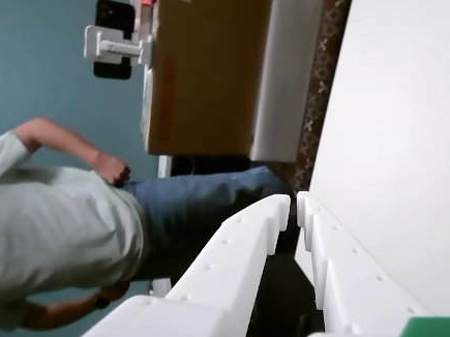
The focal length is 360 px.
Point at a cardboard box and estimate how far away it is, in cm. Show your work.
Position in the image: (211, 9)
Endpoints: (155, 46), (263, 54)
Size in pixels = √((263 - 155)² + (54 - 46)²) = 108 px
True size ≈ 25.5 cm
Distance from the camera = focal length · true size / size in pixels = 360 · 25.5 / 108 = 85.0 cm
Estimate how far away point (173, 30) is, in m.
0.80
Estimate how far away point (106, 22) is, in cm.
79.5
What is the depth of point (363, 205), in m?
0.44
